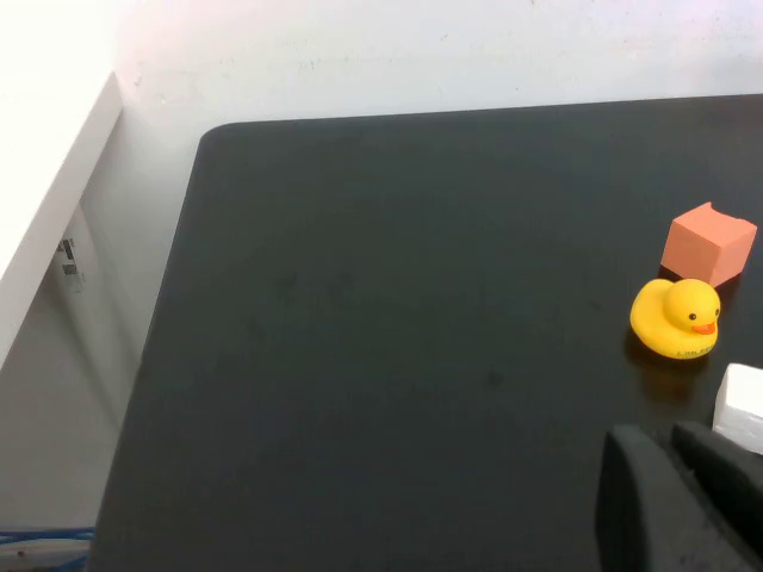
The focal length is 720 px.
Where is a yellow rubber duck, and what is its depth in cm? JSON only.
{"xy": [674, 315], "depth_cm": 41.7}
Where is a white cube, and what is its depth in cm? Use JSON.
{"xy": [737, 420], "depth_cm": 36.7}
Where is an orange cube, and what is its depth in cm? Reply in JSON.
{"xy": [708, 244], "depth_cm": 46.1}
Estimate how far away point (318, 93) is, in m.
0.681
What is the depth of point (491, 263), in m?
0.506
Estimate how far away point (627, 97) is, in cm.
70.8
